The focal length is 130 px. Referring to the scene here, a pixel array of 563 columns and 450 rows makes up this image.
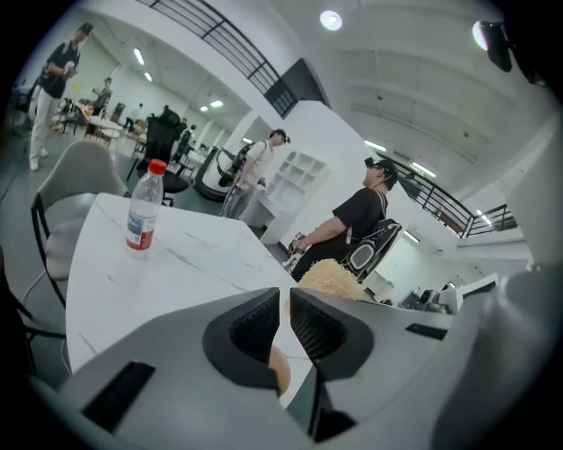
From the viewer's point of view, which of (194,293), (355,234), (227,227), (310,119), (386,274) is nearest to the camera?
(194,293)

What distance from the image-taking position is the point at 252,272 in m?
0.46

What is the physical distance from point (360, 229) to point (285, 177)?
227.7 cm

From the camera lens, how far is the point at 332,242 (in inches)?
31.99

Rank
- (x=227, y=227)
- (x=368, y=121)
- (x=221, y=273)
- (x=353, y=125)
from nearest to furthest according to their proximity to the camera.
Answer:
(x=221, y=273) → (x=227, y=227) → (x=368, y=121) → (x=353, y=125)

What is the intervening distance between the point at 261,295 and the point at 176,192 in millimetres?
1642

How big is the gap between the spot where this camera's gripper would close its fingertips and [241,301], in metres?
0.05

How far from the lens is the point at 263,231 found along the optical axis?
2.96m

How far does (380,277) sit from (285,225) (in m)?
3.45

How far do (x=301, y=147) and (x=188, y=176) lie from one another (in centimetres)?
282.1

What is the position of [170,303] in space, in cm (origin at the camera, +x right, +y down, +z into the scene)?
(-23.4, 16.9, 19.8)

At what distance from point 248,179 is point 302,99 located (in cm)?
362.0

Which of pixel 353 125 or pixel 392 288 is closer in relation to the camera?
pixel 392 288

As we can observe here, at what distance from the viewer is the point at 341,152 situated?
2304 mm

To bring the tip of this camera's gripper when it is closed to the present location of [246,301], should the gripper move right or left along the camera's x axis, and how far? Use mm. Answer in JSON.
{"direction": "left", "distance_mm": 32}

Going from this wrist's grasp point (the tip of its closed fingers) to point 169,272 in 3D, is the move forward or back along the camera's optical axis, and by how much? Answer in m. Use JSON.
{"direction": "forward", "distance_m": 0.141}

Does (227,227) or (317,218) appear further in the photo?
(317,218)

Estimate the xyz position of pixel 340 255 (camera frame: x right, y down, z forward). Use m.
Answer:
(0.359, 0.206, 0.773)

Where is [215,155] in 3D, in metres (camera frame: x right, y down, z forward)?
(-1.344, -1.349, 2.318)

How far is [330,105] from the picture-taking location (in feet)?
12.01

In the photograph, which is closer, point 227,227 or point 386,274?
point 227,227

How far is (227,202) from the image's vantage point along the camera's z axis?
186.1 centimetres

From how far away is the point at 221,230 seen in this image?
22.06 inches

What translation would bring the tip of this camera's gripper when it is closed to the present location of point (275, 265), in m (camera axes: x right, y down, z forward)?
(-0.043, 0.151, 0.490)

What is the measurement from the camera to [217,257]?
1.360 feet

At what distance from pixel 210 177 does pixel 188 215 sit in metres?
2.33

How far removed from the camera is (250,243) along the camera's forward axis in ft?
2.06
